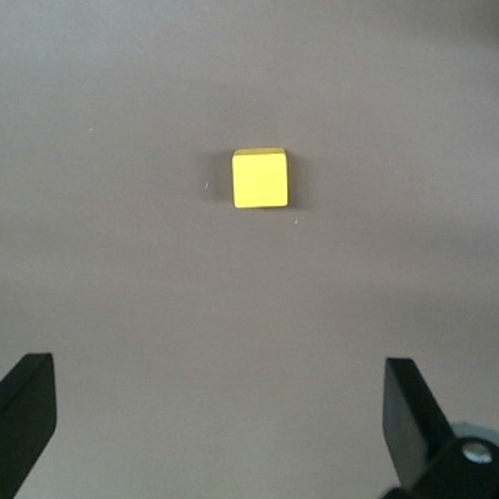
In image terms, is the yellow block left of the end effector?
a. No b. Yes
a.
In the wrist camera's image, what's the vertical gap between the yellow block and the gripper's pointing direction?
up by 1.7 cm
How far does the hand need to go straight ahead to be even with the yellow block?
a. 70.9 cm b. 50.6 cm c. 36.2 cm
c.
